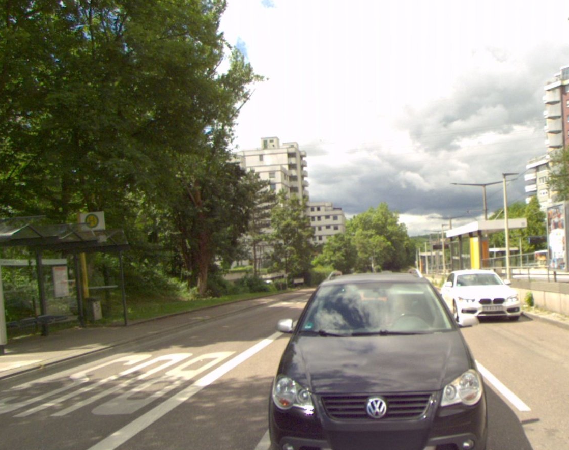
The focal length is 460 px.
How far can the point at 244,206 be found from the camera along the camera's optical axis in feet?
98.7

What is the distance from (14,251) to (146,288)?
15.9 metres

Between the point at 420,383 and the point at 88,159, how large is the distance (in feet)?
41.8

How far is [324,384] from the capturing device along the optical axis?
10.6 feet

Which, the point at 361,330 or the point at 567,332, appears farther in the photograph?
the point at 567,332

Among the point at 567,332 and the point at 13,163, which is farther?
the point at 13,163

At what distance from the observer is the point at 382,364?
343 centimetres

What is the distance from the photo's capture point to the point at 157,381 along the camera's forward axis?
777 cm

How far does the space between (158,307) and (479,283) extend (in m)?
15.2

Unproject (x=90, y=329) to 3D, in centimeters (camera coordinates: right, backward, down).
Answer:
(-558, -1487, 317)

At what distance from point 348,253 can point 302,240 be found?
2551cm

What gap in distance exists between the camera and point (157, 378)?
793 cm

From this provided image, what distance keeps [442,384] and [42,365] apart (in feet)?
27.6

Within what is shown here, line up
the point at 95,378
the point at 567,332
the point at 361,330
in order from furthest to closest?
the point at 567,332, the point at 95,378, the point at 361,330

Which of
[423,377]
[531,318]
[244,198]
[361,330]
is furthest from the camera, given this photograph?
[244,198]

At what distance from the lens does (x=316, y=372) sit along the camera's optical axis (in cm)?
343

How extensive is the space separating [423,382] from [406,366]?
223 mm

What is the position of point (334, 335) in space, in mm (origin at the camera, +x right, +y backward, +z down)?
(581, -4984, 1220)

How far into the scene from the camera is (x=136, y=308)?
22519mm

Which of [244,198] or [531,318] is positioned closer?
[531,318]

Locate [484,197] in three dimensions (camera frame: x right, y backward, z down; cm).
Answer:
(1983, -4303, -277)

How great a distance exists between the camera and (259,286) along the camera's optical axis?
39779 mm

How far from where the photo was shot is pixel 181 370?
835 cm
